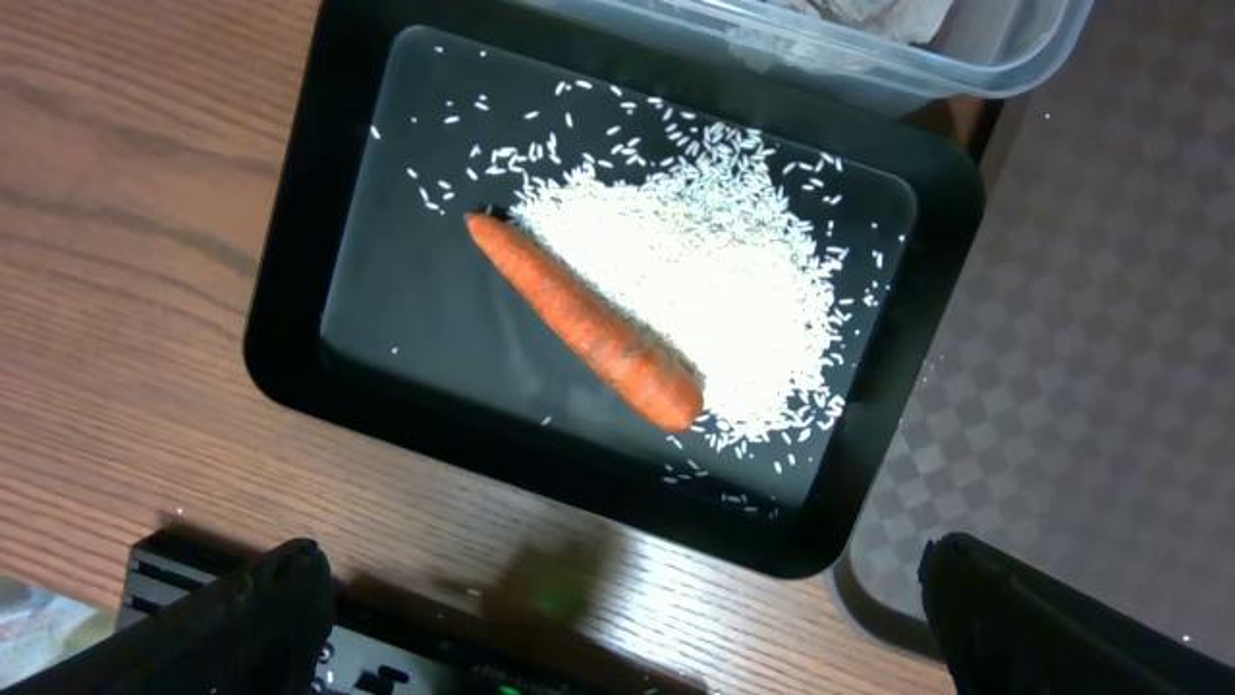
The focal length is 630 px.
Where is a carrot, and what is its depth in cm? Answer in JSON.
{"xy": [577, 346], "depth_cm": 27.2}
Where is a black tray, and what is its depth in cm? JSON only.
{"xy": [367, 290], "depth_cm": 29.9}
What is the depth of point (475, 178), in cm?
28.7
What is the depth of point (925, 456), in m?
0.283
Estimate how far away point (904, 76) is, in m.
0.189
